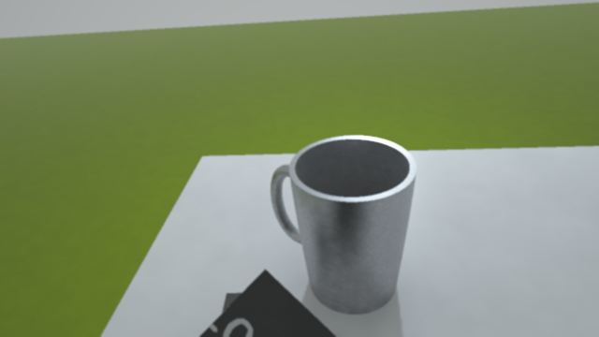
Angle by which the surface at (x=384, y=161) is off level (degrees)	87
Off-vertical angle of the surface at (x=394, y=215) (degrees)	3
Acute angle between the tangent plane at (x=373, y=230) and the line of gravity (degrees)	3
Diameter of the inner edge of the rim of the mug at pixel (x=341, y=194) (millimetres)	78
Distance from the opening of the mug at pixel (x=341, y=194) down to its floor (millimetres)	104
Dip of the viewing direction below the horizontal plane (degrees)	31
